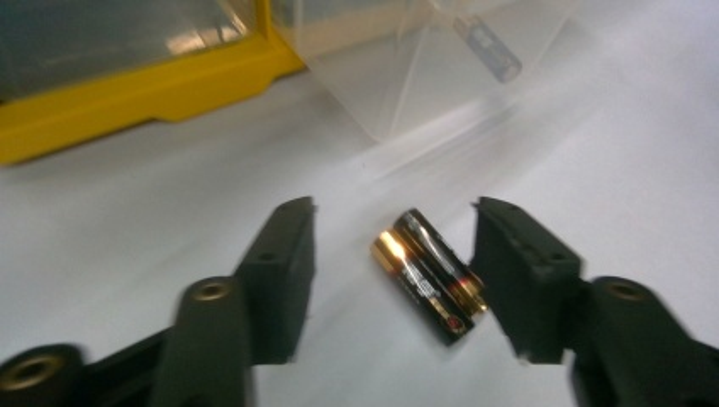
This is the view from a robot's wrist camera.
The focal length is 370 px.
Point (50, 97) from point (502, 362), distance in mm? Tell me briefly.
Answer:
About 213 millimeters.
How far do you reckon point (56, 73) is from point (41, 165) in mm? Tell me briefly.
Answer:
My estimate is 41 millimeters.
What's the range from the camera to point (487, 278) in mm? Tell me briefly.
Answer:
The camera is 93 millimeters from point (487, 278).
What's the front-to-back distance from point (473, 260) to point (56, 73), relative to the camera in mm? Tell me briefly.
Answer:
48 millimeters farther.
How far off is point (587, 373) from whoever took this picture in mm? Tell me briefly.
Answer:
About 64 millimeters from the camera.
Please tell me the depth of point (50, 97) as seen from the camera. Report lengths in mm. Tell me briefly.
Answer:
Maybe 151 millimeters.
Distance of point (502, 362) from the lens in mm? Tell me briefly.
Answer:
143 millimeters from the camera.
